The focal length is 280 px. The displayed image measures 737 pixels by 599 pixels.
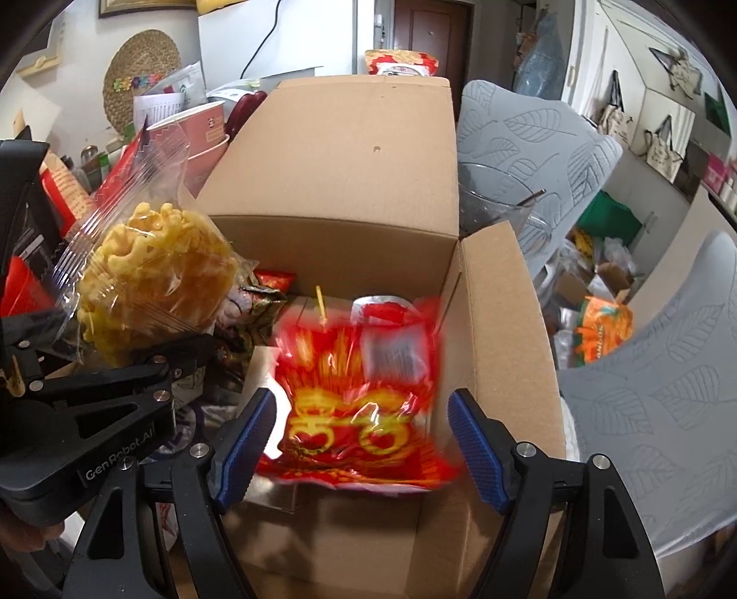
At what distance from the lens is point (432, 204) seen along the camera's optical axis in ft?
0.63

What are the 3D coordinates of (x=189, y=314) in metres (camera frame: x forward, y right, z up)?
(0.108, -0.076, 0.000)

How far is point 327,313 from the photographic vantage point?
0.24 meters

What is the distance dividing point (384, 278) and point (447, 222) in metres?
0.07

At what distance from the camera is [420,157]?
0.683 feet

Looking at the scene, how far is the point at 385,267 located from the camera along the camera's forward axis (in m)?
0.22

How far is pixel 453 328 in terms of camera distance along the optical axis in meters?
0.17

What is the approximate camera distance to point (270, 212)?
0.656ft

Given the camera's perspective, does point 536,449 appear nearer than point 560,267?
Yes

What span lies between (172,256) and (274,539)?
17.0 cm

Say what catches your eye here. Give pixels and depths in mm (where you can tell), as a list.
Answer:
- red packet [364, 406]
- green packet [258, 304]: 171 mm
- box [341, 175]: 206 mm

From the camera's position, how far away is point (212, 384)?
0.17 m

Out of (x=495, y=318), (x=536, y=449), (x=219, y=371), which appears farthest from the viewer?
(x=219, y=371)

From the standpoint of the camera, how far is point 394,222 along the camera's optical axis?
0.622ft

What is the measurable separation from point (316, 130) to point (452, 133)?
13.1 centimetres

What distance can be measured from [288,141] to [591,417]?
0.57 meters

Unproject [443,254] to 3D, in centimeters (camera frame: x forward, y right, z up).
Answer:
(19.7, 5.8, 4.4)

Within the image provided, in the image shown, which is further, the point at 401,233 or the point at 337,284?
the point at 337,284
